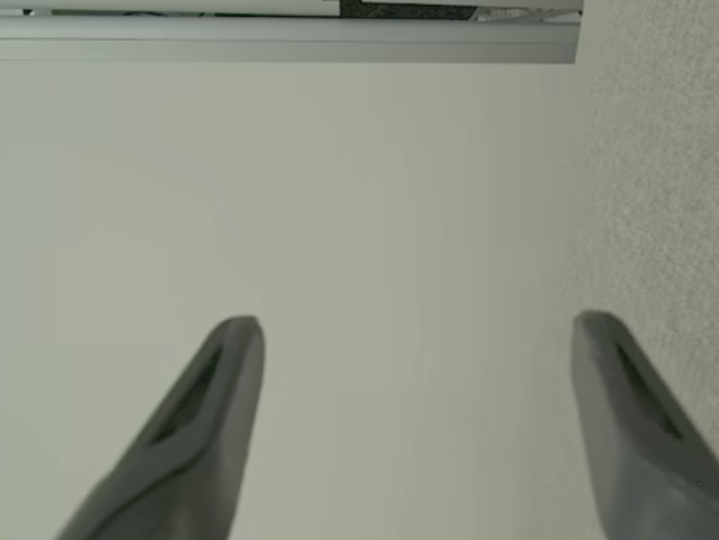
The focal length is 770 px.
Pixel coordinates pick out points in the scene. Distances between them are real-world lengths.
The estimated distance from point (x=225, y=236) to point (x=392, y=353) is 199 mm.
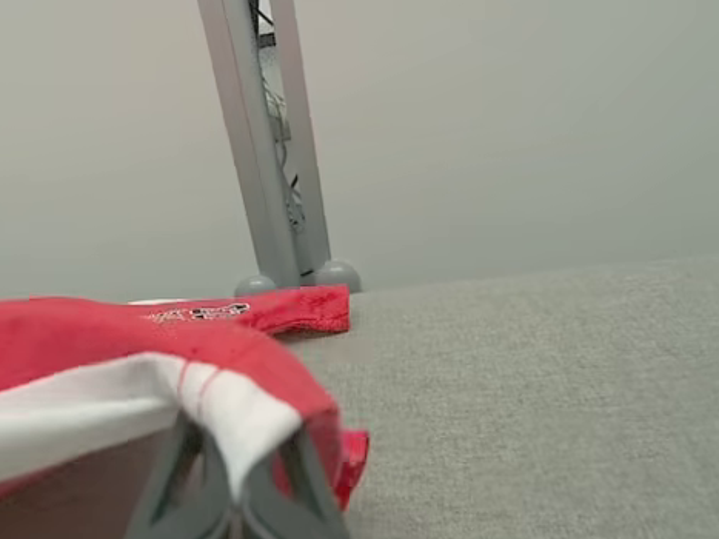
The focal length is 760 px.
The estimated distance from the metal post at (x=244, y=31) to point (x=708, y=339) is 399 mm.
